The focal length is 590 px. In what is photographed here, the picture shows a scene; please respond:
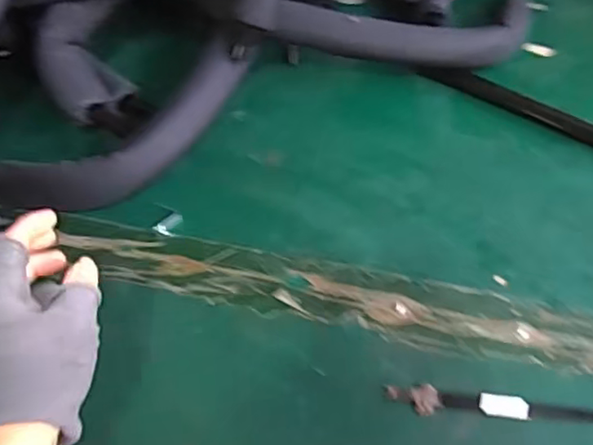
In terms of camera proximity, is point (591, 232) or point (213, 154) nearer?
point (591, 232)

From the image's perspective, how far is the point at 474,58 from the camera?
2.198 ft

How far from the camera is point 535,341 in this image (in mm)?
467

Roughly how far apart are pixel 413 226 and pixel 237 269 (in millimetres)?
171

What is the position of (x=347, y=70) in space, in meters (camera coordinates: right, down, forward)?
(0.065, -0.182, 0.729)

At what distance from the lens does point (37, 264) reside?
461mm

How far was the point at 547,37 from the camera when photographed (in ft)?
2.359

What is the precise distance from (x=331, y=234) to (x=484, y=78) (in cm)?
28.6

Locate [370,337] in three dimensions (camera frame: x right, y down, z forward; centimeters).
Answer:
(6.4, 9.8, 49.4)

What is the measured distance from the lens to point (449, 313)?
0.498 meters

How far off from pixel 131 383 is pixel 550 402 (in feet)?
1.106

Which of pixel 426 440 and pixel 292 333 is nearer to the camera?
pixel 426 440

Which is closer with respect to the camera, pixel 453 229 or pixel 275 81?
pixel 453 229

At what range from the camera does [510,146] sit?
24.17 inches

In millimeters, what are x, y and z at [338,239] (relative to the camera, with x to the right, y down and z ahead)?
(43, 17, 574)

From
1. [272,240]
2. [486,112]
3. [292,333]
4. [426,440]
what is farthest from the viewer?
[486,112]

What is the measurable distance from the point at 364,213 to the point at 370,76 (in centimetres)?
21.3

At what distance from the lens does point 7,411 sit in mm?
367

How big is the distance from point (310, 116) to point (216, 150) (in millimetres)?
111

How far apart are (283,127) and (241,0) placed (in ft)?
0.442

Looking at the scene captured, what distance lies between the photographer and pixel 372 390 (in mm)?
466

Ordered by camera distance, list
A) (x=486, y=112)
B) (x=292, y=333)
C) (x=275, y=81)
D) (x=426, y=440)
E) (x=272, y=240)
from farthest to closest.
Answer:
(x=275, y=81), (x=486, y=112), (x=272, y=240), (x=292, y=333), (x=426, y=440)

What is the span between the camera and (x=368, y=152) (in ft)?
2.101
